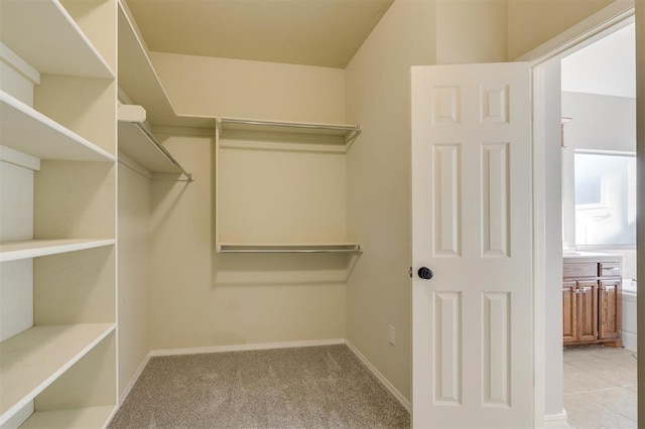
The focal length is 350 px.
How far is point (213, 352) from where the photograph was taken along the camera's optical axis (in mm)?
3080

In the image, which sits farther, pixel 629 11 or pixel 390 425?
pixel 390 425

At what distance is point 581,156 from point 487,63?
303 cm

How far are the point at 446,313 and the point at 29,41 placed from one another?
2.02 m

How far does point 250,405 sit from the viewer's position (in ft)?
7.19

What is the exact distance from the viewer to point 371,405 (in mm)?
2197

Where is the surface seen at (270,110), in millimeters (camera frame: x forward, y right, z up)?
(3283, -493, 991)

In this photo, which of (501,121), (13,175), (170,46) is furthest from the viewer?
(170,46)

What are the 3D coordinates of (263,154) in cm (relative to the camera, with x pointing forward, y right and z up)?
(324, -55, 56)

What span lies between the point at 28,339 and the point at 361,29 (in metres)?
2.78

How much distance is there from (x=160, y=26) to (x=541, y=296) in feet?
10.4

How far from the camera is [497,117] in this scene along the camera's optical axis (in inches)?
71.7

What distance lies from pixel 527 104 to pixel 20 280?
7.61ft

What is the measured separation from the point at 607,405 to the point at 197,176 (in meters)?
3.49

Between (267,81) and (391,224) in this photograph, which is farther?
(267,81)

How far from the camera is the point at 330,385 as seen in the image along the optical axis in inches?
96.9

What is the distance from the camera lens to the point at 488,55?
202 centimetres

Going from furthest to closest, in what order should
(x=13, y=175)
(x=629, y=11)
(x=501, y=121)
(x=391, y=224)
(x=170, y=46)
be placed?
(x=170, y=46) > (x=391, y=224) > (x=501, y=121) > (x=629, y=11) > (x=13, y=175)

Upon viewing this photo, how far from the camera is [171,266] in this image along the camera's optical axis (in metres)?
3.05

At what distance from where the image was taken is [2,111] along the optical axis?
2.52 feet

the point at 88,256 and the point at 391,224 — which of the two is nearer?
the point at 88,256

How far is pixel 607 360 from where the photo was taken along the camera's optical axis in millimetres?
3072

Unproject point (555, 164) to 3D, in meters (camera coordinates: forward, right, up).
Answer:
(1.96, 1.32, 0.28)
